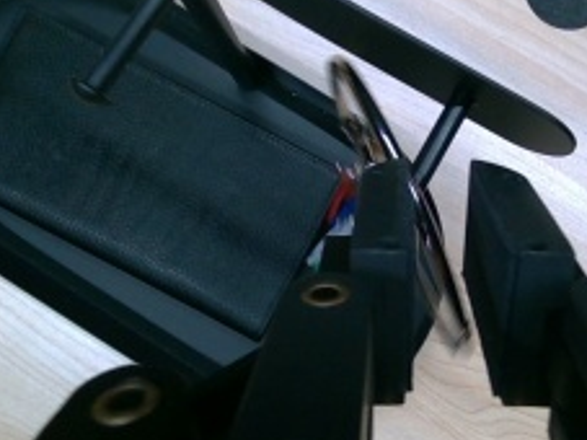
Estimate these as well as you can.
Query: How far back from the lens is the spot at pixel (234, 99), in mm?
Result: About 311mm from the camera.
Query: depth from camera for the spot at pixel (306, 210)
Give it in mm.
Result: The camera is 303mm from the spot at pixel (306, 210).
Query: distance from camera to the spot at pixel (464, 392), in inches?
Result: Maybe 11.4in.
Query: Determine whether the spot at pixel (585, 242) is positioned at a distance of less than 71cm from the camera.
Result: Yes
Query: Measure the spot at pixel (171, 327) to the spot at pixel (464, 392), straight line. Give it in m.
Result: Roughly 0.155m.
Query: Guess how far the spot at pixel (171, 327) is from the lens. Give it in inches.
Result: The camera is 12.1in from the spot at pixel (171, 327).
